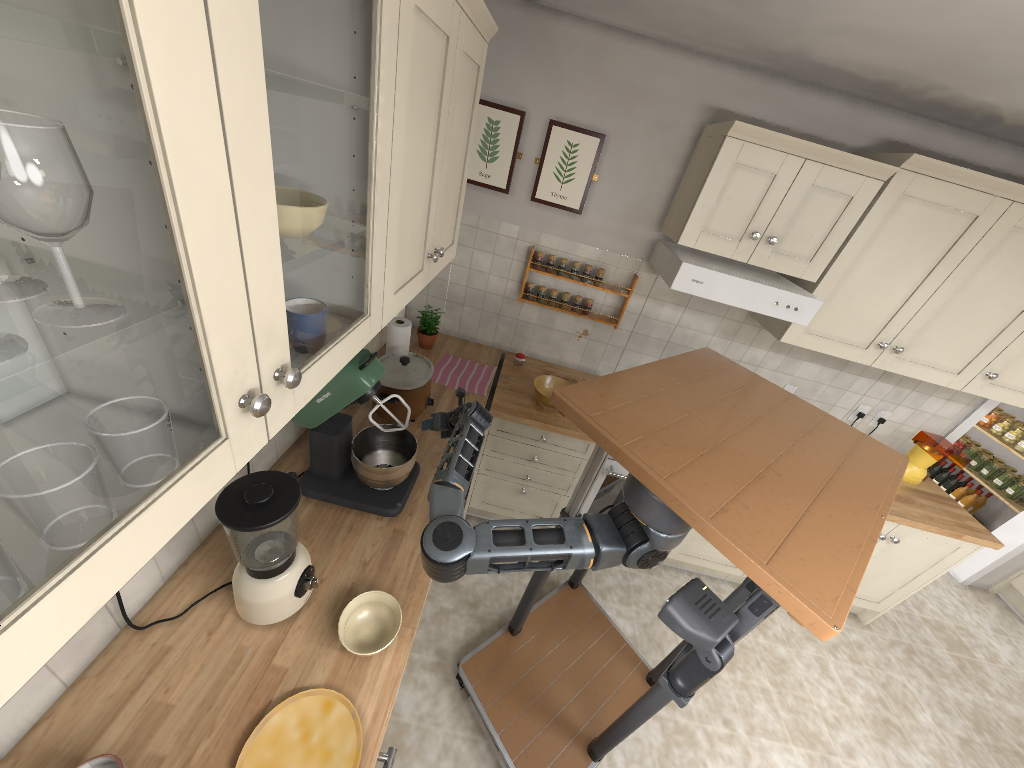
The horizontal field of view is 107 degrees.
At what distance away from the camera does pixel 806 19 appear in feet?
3.446

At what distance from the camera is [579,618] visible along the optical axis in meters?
1.874

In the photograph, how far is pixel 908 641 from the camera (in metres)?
2.378

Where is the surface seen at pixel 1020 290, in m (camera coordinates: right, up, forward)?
(2.073, 0.381, 1.560)

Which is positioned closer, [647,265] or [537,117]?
[537,117]

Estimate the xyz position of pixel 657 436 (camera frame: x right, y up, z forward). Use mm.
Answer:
(299, -108, 786)

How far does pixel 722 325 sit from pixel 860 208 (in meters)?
0.746

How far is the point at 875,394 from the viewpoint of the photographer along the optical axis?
220.8 cm

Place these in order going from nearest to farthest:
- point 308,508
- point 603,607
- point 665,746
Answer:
point 308,508, point 665,746, point 603,607

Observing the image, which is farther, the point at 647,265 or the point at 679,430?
the point at 647,265

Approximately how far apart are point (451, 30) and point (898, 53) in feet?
4.150

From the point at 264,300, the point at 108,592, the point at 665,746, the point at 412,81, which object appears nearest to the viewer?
the point at 108,592

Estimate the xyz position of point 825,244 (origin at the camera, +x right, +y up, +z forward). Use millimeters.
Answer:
(1268, 564, 1548)

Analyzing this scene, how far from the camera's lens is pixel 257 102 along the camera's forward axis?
1.378 feet

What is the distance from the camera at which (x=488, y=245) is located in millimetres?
2023

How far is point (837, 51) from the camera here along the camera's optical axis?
1189 mm

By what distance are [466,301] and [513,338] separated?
1.146ft

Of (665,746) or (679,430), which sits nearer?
(679,430)

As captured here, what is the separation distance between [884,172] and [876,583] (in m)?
2.211

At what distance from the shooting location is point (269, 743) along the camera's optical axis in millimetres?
746

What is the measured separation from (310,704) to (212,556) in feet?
1.545

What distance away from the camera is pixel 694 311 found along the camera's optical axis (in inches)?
81.85

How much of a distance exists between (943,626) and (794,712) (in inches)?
63.45
